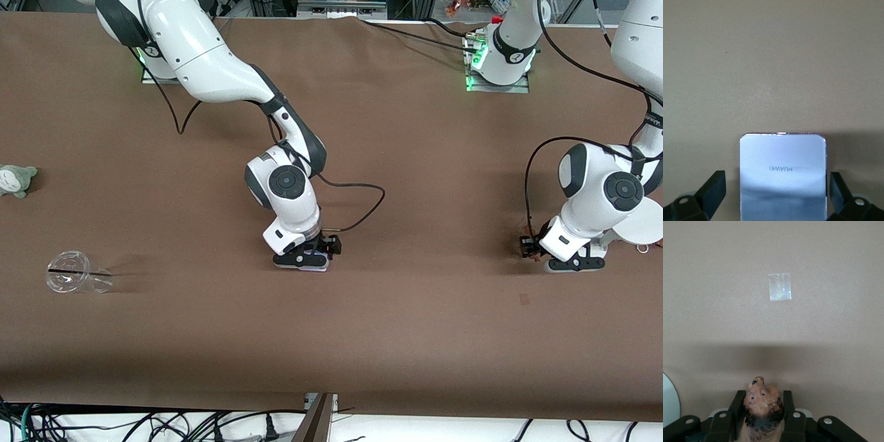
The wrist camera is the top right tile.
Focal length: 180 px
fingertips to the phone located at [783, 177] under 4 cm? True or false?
true
